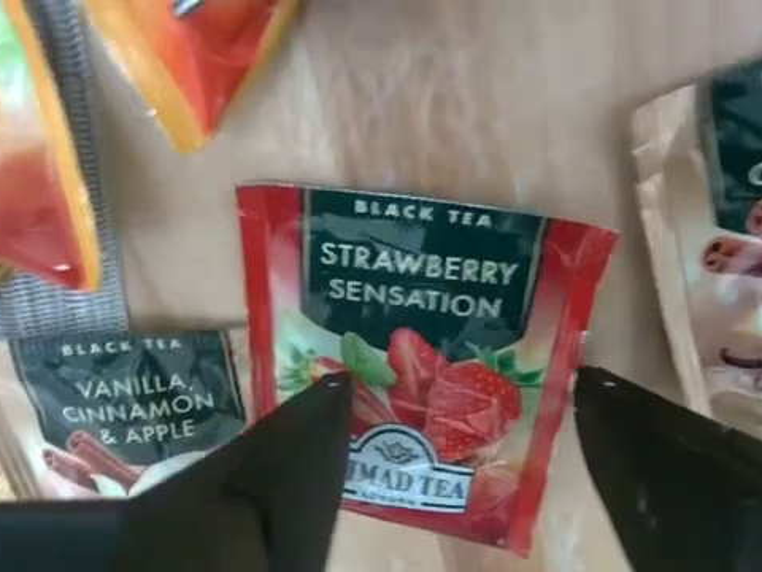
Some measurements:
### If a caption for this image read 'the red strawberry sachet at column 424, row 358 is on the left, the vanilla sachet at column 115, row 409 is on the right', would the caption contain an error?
yes

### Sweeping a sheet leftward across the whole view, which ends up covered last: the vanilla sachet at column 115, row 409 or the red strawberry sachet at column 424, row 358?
the vanilla sachet

